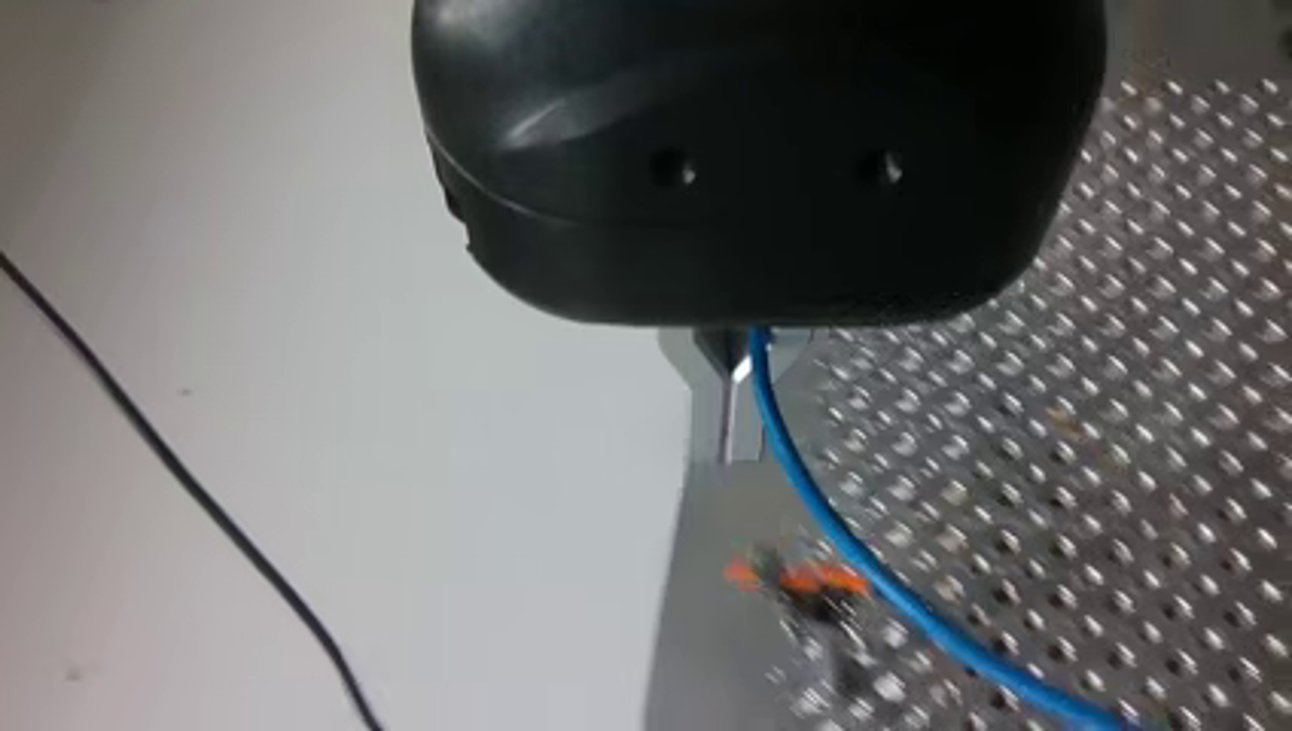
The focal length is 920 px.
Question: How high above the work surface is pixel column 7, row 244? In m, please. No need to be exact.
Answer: 0.00 m.

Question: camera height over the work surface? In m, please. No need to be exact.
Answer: 0.37 m.

